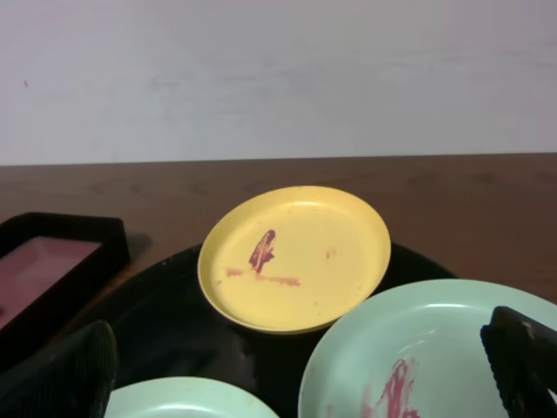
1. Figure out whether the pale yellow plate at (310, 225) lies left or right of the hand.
From what I can see, right.
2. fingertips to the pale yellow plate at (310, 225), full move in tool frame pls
You'd move 1.9 cm to the right, 11.3 cm down and 28.5 cm forward.
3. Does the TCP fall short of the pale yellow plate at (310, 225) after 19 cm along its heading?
yes
